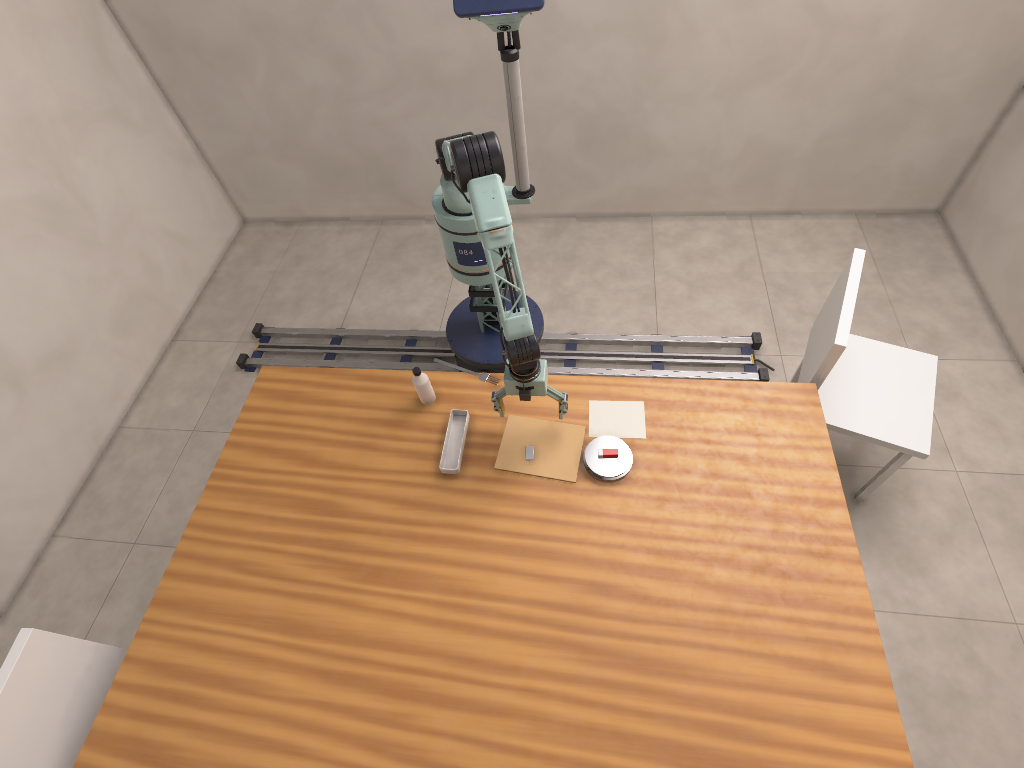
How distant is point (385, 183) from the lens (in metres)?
3.377

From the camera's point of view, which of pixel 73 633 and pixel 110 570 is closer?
pixel 73 633

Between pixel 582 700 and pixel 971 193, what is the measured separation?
130.37 inches

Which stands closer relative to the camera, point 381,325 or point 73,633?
point 73,633

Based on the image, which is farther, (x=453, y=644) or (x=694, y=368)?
(x=694, y=368)

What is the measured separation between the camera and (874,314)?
2733 millimetres

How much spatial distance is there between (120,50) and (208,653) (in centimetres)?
308.5

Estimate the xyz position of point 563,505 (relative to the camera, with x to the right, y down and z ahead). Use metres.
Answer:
(0.153, 0.362, 1.566)

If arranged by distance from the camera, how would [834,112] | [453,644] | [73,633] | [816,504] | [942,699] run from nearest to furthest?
[453,644], [816,504], [942,699], [73,633], [834,112]

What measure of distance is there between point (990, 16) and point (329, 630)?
3.568 metres

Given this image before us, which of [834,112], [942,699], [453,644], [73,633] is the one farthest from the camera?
[834,112]

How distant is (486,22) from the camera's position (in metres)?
1.444

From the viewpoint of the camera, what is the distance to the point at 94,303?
267.5cm

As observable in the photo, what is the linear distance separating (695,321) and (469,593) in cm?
199.0

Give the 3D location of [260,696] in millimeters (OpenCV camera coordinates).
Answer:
(-650, 807, 1358)

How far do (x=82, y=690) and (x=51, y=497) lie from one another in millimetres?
1426

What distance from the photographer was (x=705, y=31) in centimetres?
247.8

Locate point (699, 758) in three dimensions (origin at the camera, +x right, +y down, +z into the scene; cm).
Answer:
(42.5, 84.9, 119.2)

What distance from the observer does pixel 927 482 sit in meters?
2.209

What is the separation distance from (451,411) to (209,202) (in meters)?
2.762

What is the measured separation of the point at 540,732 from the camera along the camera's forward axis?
1251 mm

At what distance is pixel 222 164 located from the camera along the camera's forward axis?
3.399 meters

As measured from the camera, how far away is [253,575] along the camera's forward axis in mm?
1543
